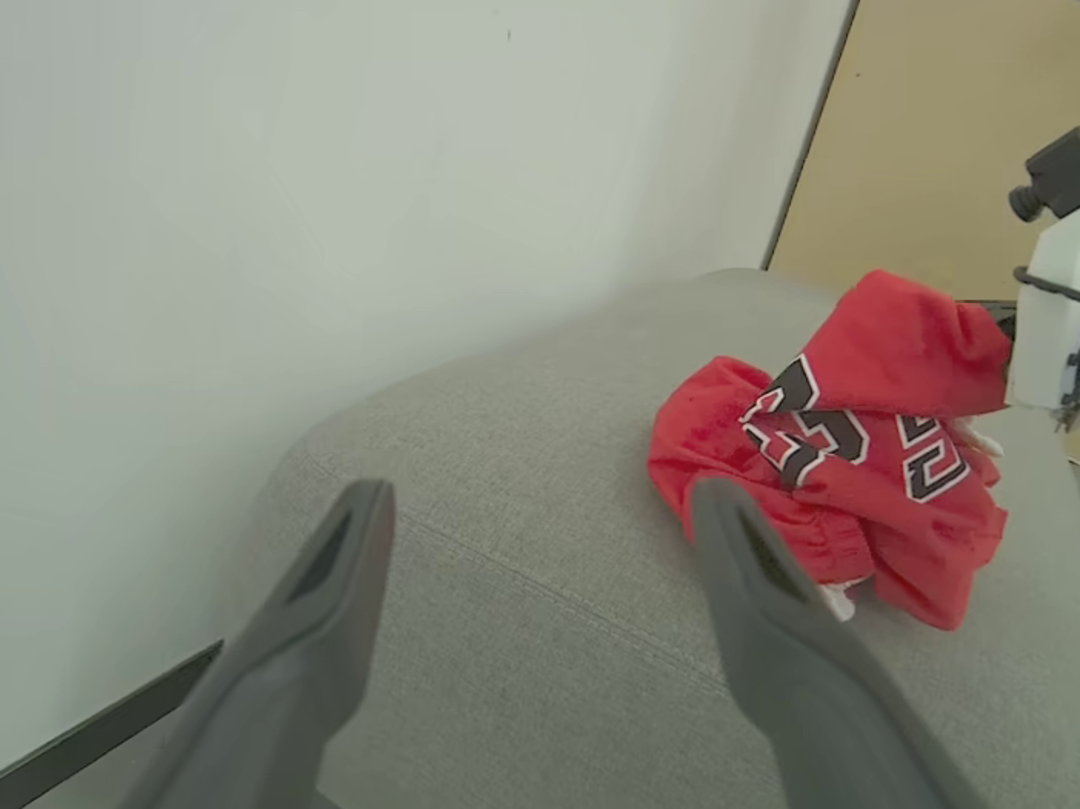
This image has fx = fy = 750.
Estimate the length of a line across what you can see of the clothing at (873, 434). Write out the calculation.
Physical size: about 16.7 cm
Edge pixels: (701, 369), (994, 481)
Size in the image = sqrt((994 - 701)^2 + (481 - 369)^2) = 314 px
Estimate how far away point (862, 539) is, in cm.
35.2
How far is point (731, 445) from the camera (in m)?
0.42
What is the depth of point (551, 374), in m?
0.58
